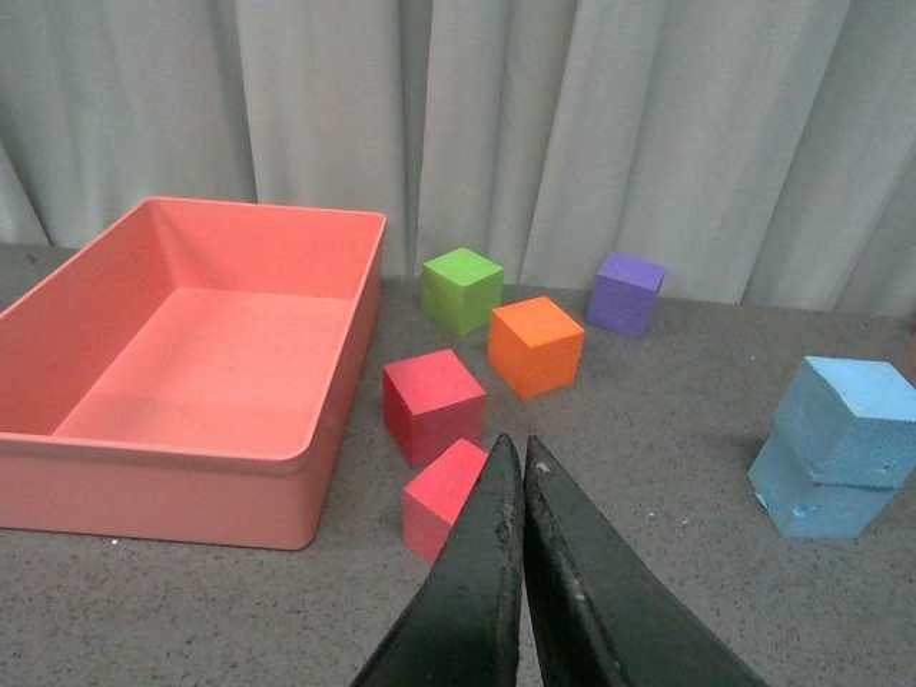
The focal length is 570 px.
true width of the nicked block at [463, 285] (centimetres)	8.2
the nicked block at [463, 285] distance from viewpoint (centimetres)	55.4
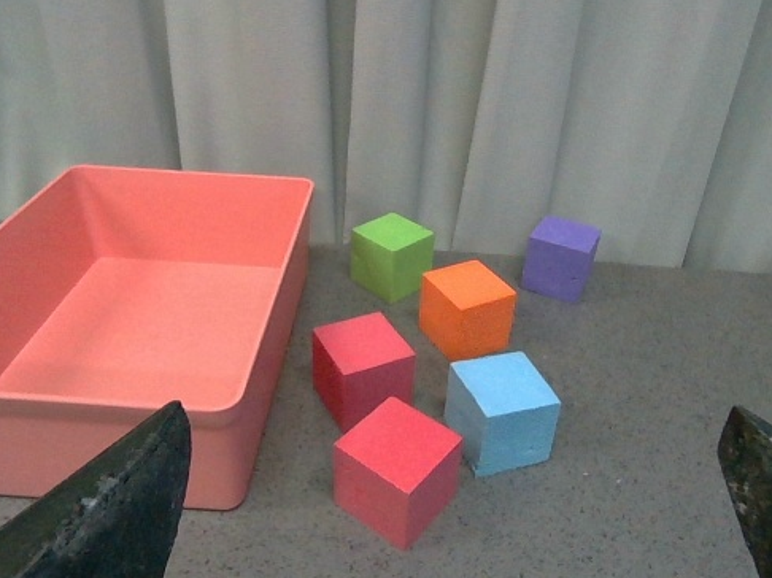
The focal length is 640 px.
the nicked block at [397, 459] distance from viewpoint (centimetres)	38.3
